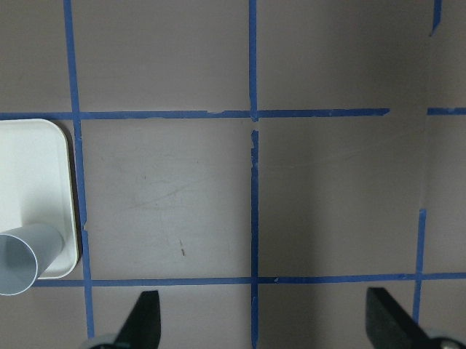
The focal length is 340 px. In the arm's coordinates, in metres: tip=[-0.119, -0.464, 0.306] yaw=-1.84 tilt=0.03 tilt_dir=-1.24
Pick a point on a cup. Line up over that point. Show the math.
Cup: pixel (30, 247)
Spot straight below the gripper: (240, 195)
Offset right in the picture ≈ -0.249 m
Offset up in the picture ≈ -0.043 m
Picture right, in the arm's axes = (cos(yaw), sin(yaw)) = (cos(-1.84), sin(-1.84)) = (-0.266, -0.964)
Picture up, in the arm's axes = (-sin(yaw), cos(yaw)) = (0.964, -0.266)
Move = offset right * picture right + offset up * picture up = -0.249 * (-0.266, -0.964) + (-0.043) * (0.964, -0.266) = (0.025, 0.251) m
Goal = tip + move = (-0.119, -0.464) + (0.025, 0.251) = (-0.094, -0.213) m
Length of the move = sqrt(0.025^2 + 0.251^2) = 0.252 m
Lined up already (within 0.02 m)? 0.252 >= 0.02, so no
